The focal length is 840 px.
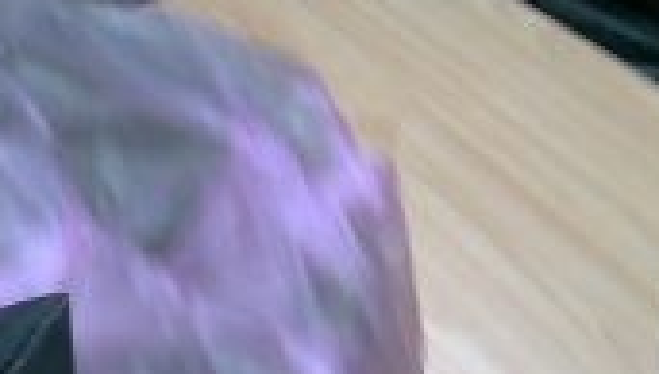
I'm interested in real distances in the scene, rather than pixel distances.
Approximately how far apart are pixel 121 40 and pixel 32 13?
0.029 m

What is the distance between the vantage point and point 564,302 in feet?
1.386

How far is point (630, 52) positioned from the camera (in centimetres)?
174.8

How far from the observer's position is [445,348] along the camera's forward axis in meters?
0.399

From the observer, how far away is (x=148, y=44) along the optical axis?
9.25 inches

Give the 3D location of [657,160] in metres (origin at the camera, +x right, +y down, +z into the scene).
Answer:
(0.194, -0.015, 0.511)

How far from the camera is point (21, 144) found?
22.8 centimetres

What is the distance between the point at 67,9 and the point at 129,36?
0.071 feet

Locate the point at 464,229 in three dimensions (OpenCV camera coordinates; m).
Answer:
(0.073, 0.024, 0.464)

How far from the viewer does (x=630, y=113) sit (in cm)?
54.5

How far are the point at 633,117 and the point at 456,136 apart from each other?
11.5cm

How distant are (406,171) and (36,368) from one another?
427 mm

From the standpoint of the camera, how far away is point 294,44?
2.006 ft

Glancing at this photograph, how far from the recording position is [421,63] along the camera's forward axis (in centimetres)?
58.9

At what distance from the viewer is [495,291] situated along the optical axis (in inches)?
16.86

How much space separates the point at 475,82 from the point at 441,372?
0.245 m

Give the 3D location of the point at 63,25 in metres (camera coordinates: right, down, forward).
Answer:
(-0.076, -0.046, 0.241)

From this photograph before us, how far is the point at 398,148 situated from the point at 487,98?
0.080m
